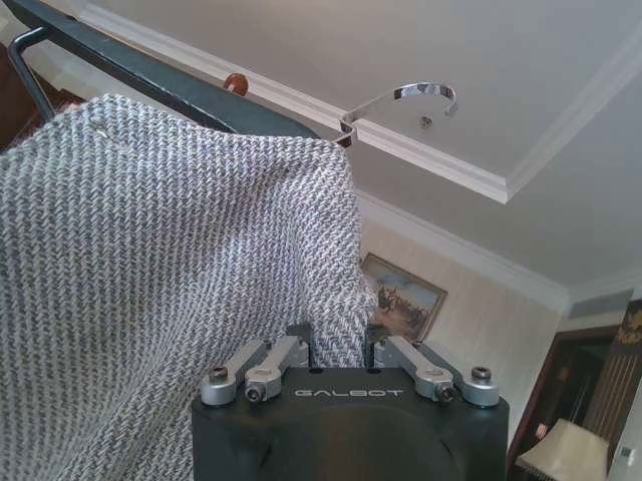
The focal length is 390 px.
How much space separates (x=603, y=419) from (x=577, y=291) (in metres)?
1.34

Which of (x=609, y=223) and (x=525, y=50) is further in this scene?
(x=609, y=223)

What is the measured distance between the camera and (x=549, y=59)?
175.5cm

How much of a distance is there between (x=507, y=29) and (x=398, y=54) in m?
0.61

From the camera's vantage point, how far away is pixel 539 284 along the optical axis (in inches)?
139.26

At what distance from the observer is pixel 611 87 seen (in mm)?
1634

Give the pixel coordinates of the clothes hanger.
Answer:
[150, 81]

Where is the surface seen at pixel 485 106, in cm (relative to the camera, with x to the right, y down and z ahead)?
(95.2, -77.6, 220.9)

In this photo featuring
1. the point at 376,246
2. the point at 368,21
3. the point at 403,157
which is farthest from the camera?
the point at 376,246

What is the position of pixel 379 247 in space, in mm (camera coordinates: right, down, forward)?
(601, 31, 3756)

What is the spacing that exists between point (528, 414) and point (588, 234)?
154.4cm

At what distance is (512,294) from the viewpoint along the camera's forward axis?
353.6 centimetres

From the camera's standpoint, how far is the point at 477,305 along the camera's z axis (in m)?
3.54

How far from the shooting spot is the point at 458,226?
347.4cm

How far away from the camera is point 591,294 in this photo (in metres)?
3.14

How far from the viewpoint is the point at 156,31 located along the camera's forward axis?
334.5 cm

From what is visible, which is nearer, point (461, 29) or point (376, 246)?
point (461, 29)

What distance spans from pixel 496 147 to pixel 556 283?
5.628 ft
